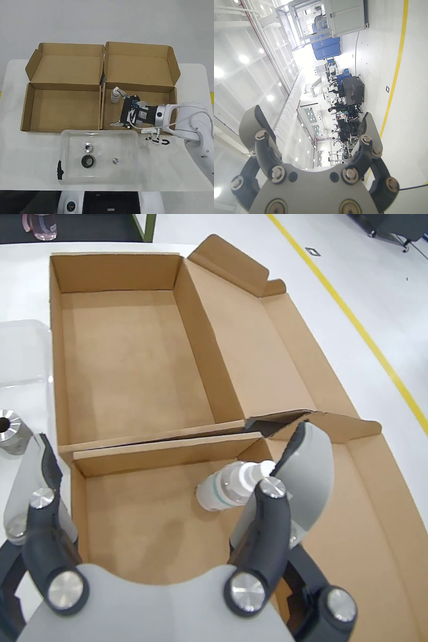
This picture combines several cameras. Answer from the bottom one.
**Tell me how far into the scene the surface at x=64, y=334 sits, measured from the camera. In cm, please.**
33.5 centimeters

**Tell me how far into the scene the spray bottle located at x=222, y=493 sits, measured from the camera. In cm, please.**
23.1 centimeters

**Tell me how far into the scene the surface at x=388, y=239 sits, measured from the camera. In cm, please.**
286.4 centimeters

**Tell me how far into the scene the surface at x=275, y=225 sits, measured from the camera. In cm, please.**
210.5 centimeters

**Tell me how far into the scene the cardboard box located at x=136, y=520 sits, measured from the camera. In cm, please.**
27.1 centimeters

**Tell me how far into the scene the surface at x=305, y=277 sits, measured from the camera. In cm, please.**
184.8 centimeters

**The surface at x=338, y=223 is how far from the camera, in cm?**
260.5 centimeters

